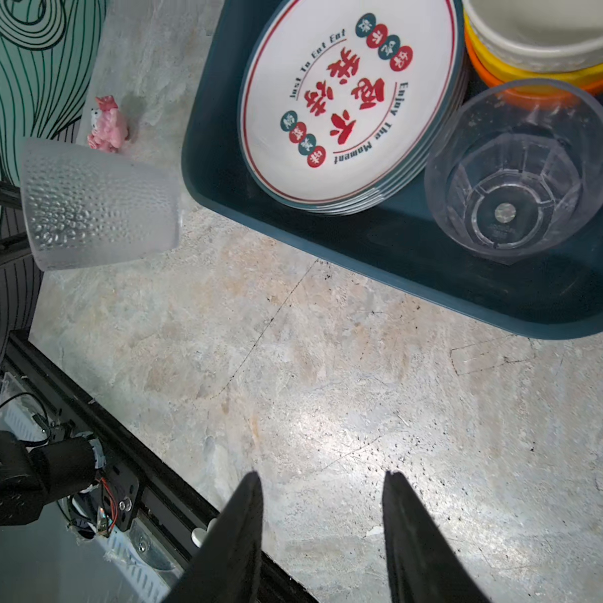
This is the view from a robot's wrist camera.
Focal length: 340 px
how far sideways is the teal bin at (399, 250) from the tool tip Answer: 6.9 cm to the right
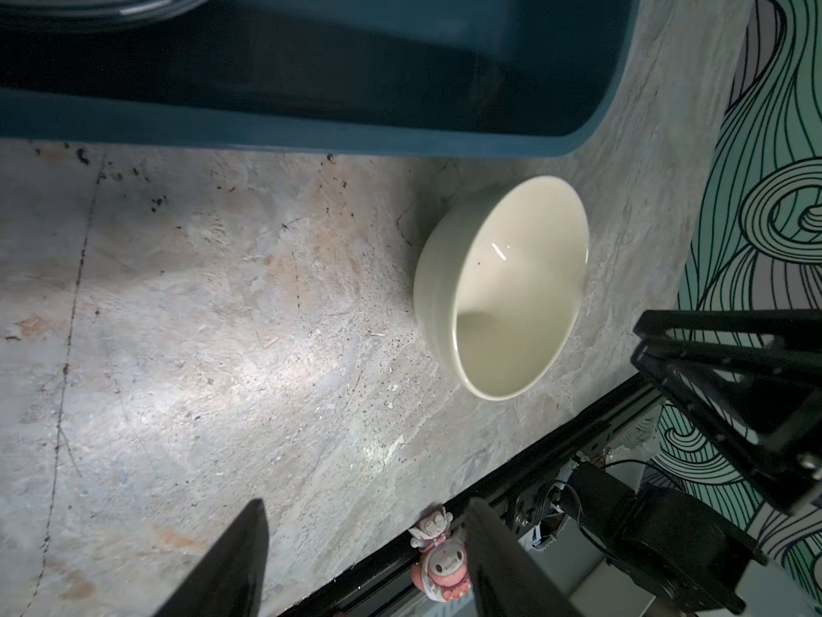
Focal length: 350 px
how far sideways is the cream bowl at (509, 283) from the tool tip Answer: 10.3 cm to the right
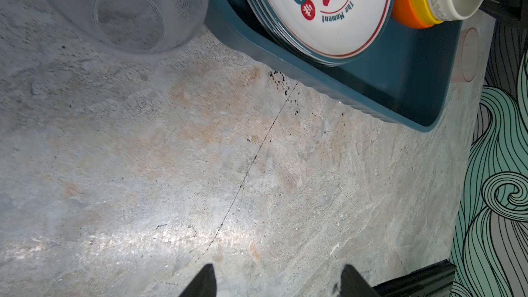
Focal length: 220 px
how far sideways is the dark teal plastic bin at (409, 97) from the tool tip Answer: 21.4 cm to the right
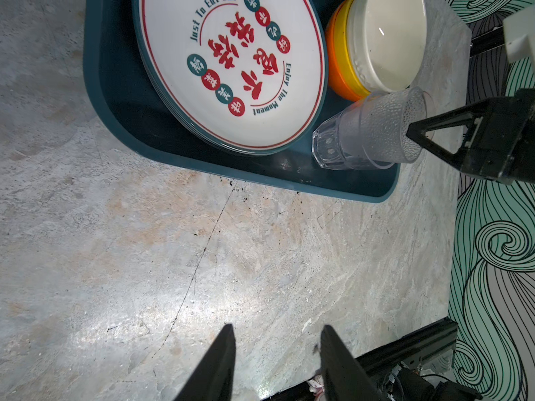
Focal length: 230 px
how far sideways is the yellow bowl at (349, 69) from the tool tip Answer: 8.7 cm to the right
